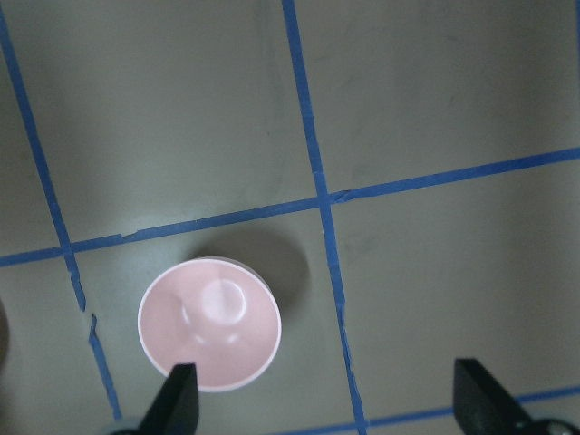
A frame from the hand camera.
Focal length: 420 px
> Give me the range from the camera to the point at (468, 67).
about 13.8 inches
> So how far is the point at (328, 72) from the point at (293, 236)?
about 5.8 inches
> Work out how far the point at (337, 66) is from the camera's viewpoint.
about 13.9 inches
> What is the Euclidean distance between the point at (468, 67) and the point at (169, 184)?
about 10.9 inches
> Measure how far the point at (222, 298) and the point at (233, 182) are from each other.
about 4.4 inches
